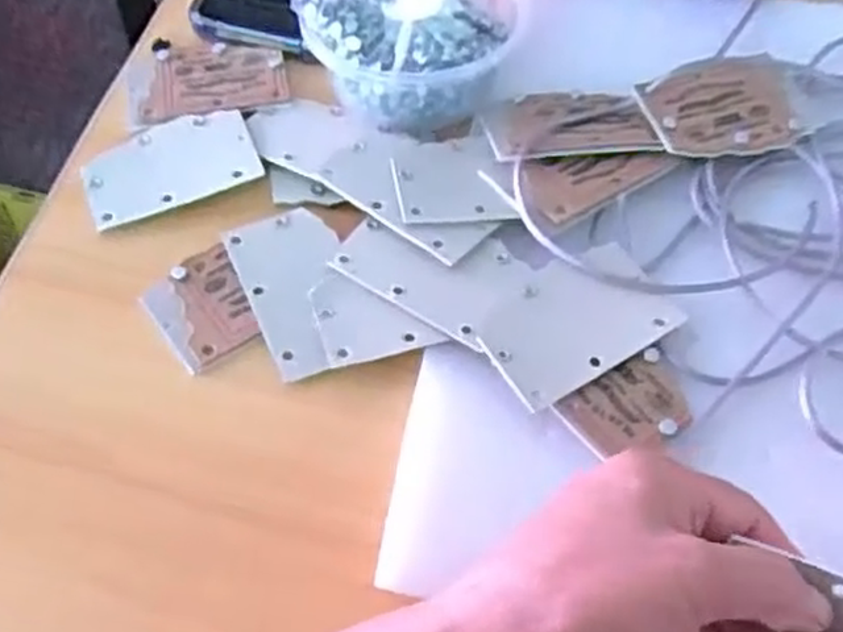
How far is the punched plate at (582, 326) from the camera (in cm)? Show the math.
Endpoints: (518, 398), (666, 298)
Real span ≈ 7.7 cm
Span in the image = √((666 − 518)² + (398 − 298)²) = 179 px
Focal length ≈ 880 px
Depth = focal length × real span ÷ span in the image = 880 × 7.7 ÷ 179 = 37.9 cm
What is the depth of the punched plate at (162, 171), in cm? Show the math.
Endpoints: (85, 194), (252, 138)
Real span ≈ 8.7 cm
Span in the image = √((252 − 85)² + (194 − 138)²) = 176 px
Depth = focal length × real span ÷ span in the image = 880 × 8.7 ÷ 176 = 43.5 cm
